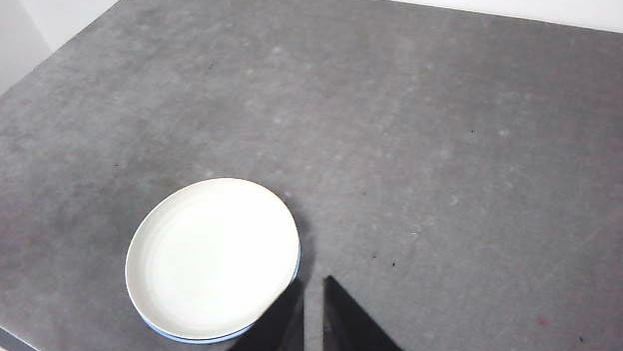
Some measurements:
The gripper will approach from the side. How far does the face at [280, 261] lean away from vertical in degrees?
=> Around 87 deg
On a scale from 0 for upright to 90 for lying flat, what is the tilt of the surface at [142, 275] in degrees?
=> Around 64 deg
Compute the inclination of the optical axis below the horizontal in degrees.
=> Around 51 deg
